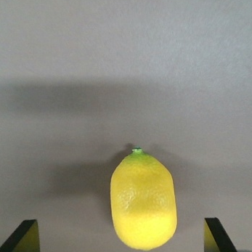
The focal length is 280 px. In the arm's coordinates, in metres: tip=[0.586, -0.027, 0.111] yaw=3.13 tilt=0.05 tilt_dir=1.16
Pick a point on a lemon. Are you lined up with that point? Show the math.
Lemon: at (144, 198)
Spot straight below the gripper: (127, 183)
Error right in the picture ≈ 0.013 m
Error up in the picture ≈ -0.010 m
Picture right, in the arm's axes = (cos(yaw), sin(yaw)) = (cos(3.13), sin(3.13)) = (-1.000, 0.012)
Picture up, in the arm's axes = (-sin(yaw), cos(yaw)) = (-0.012, -1.000)
Move = error right × picture right + error up × picture up = 0.013 × (-1.000, 0.012) + (-0.010) × (-0.012, -1.000) = (-0.013, 0.010) m
Goal = tip + move = (0.586, -0.027) + (-0.013, 0.010) = (0.573, -0.017) m
Distance to move = √((-0.013)² + 0.010²) = 0.016 m
Lined up (within 0.02 m)? 0.016 < 0.02, so yes
